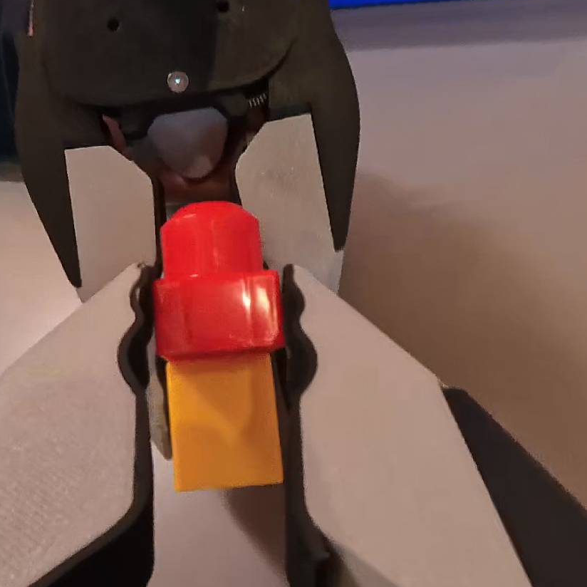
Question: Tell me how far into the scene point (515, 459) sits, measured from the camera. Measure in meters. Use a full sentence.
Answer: The z-distance from the camera to point (515, 459) is 0.085 meters.

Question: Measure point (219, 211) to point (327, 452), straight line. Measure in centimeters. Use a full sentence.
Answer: The direct distance between point (219, 211) and point (327, 452) works out to 8.2 centimeters.

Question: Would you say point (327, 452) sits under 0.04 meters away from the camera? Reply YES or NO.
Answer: NO

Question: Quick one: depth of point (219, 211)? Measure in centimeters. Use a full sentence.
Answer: In this image, the depth of point (219, 211) is roughly 14.7 centimeters.

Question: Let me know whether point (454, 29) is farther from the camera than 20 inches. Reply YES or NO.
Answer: NO

